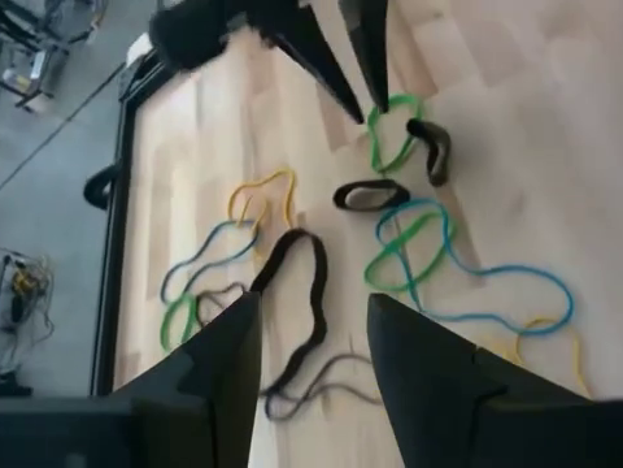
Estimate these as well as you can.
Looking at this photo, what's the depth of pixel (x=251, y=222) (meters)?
0.41 m.

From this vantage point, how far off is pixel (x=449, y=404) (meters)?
0.07 m.

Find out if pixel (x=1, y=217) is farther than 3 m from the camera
Yes.

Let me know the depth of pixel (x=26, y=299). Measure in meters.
2.78 m.

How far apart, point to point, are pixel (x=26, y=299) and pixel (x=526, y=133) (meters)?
3.33 m.

